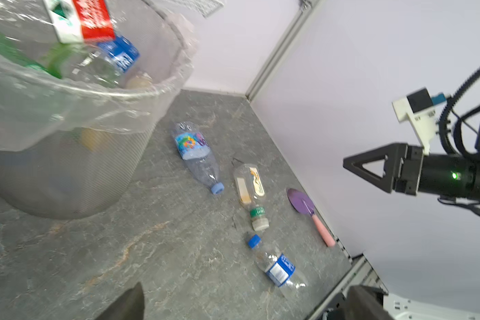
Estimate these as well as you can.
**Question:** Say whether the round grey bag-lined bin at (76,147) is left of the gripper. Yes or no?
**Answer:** Yes

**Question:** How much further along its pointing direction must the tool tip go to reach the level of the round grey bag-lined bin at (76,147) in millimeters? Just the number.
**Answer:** 190

